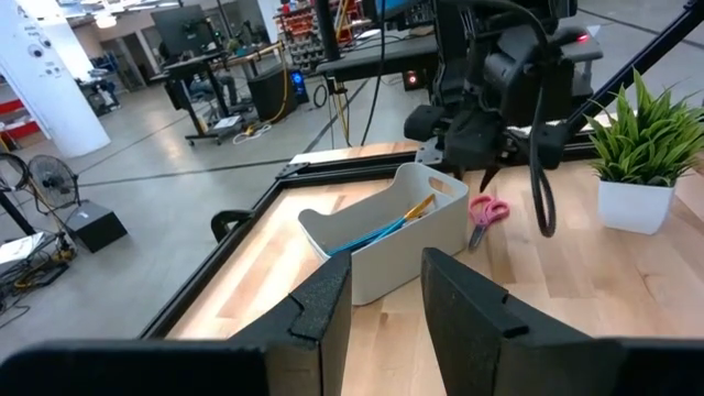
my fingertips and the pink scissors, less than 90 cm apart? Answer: Yes
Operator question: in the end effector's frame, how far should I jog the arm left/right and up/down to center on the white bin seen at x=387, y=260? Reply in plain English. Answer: Shift 2.5 cm to the right and 13.9 cm down.
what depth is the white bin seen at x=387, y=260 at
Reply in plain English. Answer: Close to 39.3 cm.
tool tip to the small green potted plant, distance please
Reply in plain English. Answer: About 39.0 cm straight-line.
